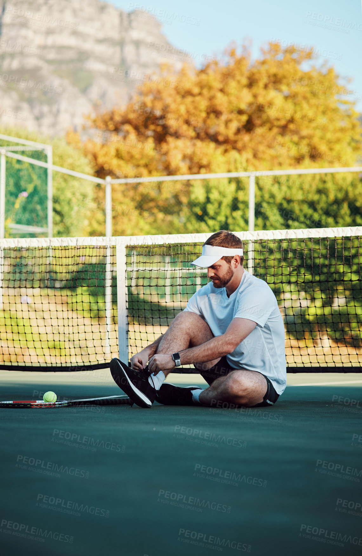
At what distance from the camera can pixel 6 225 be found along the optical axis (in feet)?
42.2

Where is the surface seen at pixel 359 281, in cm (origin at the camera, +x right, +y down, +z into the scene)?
(294, 7, 991)

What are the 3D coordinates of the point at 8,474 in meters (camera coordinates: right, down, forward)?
(-0.61, 0.69, 2.11)

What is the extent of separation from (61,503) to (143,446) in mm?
641

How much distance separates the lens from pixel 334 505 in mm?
1852

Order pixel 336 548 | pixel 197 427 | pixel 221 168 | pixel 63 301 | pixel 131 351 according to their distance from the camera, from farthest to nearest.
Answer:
pixel 221 168
pixel 63 301
pixel 131 351
pixel 197 427
pixel 336 548

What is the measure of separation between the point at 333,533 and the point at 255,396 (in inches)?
78.6

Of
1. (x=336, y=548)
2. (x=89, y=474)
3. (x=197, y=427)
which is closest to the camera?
(x=336, y=548)

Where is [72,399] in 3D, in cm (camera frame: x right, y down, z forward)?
(-80, 89, 443)

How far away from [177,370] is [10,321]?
153 inches

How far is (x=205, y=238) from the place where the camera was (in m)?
5.70

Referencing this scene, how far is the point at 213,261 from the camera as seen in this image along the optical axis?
3.75 m

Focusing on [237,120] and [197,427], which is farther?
[237,120]

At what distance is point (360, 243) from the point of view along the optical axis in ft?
34.3

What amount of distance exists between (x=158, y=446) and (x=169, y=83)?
25454mm

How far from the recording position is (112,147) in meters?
25.9

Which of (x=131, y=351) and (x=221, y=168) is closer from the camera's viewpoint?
(x=131, y=351)

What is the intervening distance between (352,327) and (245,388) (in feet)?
24.3

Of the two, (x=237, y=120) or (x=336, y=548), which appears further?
(x=237, y=120)

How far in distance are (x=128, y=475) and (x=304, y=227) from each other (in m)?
11.1

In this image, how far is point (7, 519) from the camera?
5.66ft

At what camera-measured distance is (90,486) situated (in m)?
1.98

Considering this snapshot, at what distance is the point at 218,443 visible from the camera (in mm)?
2568
